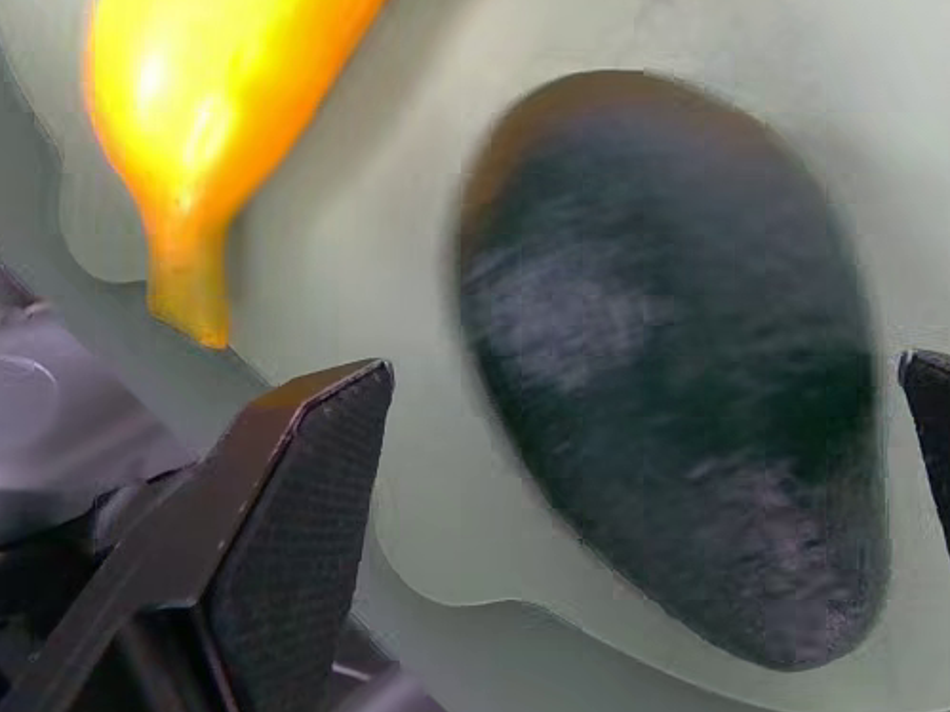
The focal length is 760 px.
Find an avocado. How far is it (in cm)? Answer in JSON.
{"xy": [671, 364], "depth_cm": 8.7}
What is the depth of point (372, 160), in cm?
14.7
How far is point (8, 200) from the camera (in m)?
0.156
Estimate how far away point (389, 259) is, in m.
0.145
